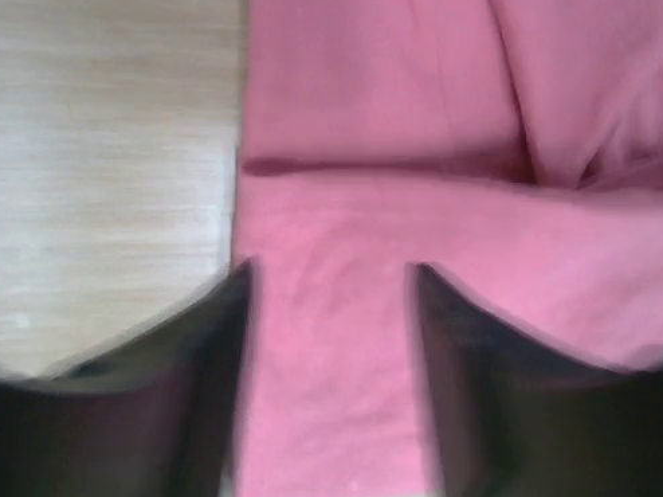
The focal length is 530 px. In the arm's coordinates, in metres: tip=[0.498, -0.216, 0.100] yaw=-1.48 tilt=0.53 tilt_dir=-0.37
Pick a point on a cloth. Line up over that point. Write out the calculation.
Cloth: pixel (512, 78)
Where the gripper would land: (291, 171)
Gap right in the image ~ 0.098 m
Gap up in the image ~ 0.035 m
Image right, in the arm's axes = (cos(yaw), sin(yaw)) = (cos(-1.48), sin(-1.48)) = (0.091, -0.996)
Image up, in the arm's axes = (-sin(yaw), cos(yaw)) = (0.996, 0.091)
Move = gap right * image right + gap up * image up = 0.098 * (0.091, -0.996) + 0.035 * (0.996, 0.091) = (0.044, -0.094) m
New position = tip + move = (0.498, -0.216) + (0.044, -0.094) = (0.542, -0.310) m
Length of the move = sqrt(0.044**2 + (-0.094)**2) = 0.104 m
Lined up before moving (within 0.02 m)? 0.104 >= 0.02, so no
